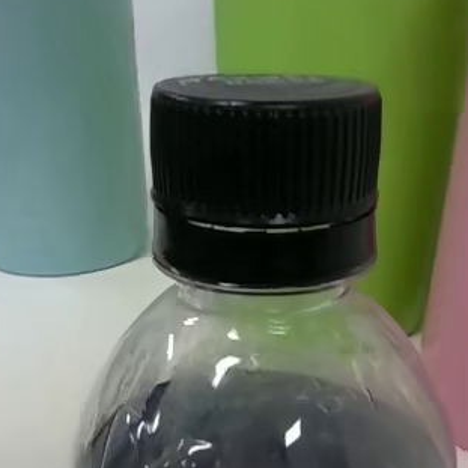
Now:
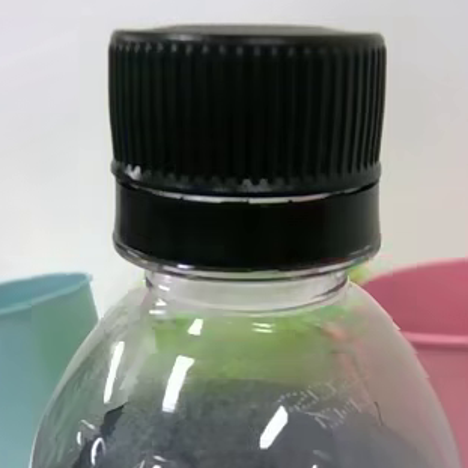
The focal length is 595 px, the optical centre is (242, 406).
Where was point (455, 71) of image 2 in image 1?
out of view
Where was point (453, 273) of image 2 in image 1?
out of view
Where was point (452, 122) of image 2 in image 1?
out of view
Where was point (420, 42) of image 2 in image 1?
out of view
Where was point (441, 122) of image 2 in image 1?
out of view
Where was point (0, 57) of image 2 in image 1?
out of view
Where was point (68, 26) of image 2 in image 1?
out of view
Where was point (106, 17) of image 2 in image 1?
out of view
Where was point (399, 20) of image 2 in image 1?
out of view
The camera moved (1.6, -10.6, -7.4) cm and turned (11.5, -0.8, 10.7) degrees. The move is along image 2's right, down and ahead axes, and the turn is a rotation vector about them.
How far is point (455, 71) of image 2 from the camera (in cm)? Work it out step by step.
Match in image 1: out of view, so can't triangulate
Estimated depth ≈ 38.2 cm
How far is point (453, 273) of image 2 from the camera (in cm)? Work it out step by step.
Match in image 1: out of view, so can't triangulate
Estimated depth ≈ 38.9 cm
